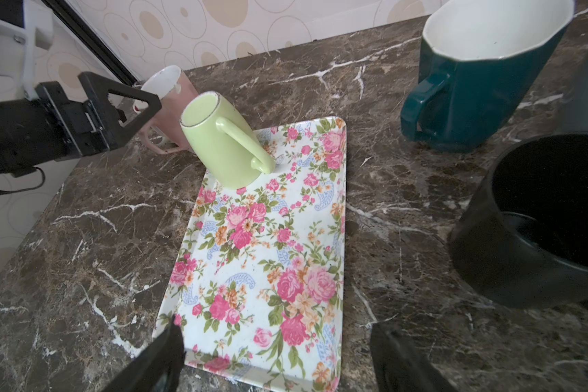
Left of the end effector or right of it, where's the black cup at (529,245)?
The side of the gripper that the black cup at (529,245) is on is the right.
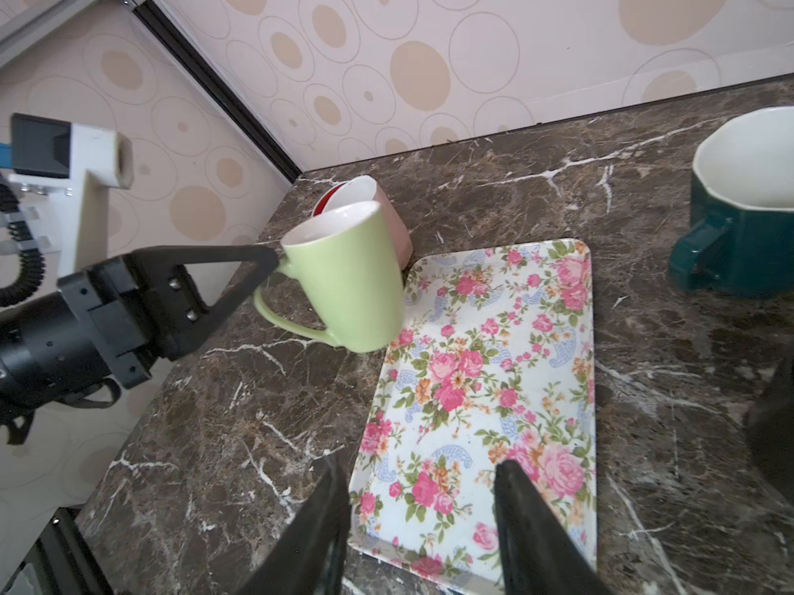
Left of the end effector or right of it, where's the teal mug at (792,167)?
The side of the gripper that the teal mug at (792,167) is on is the right.
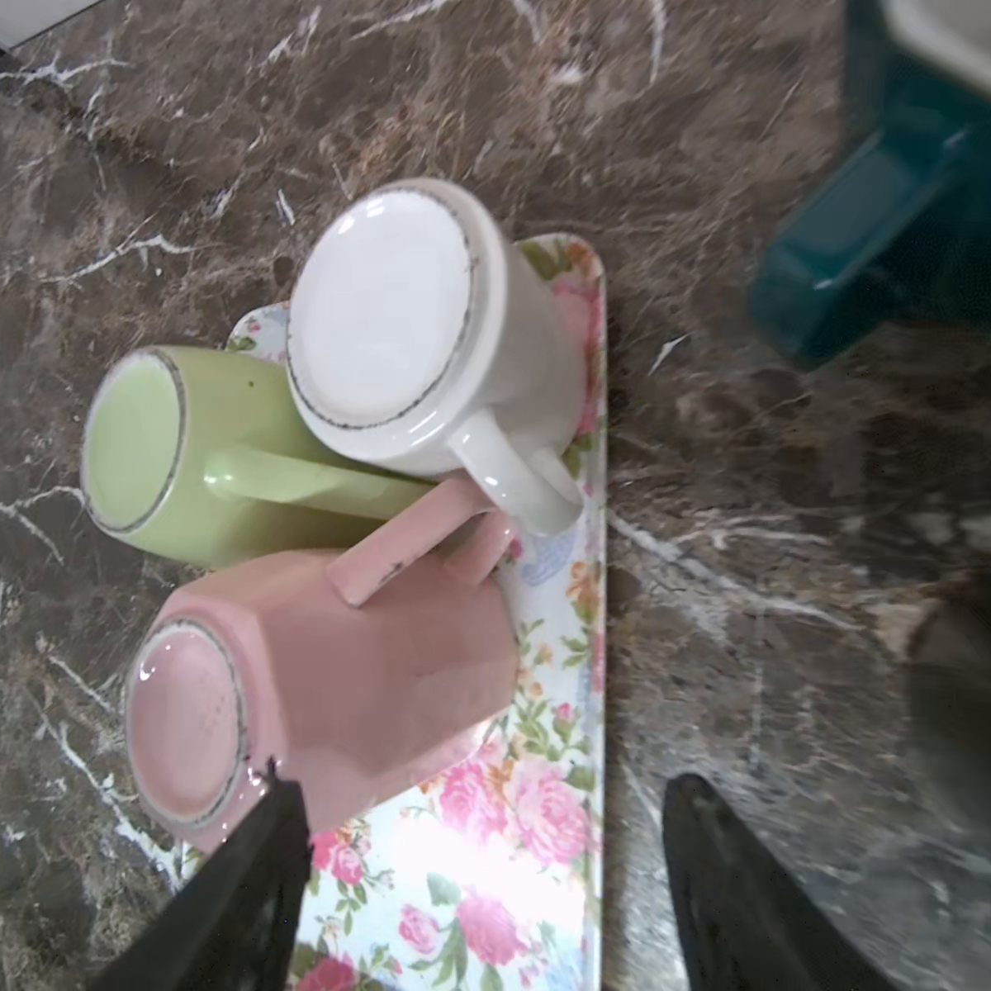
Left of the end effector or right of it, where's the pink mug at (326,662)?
The side of the gripper that the pink mug at (326,662) is on is the left.
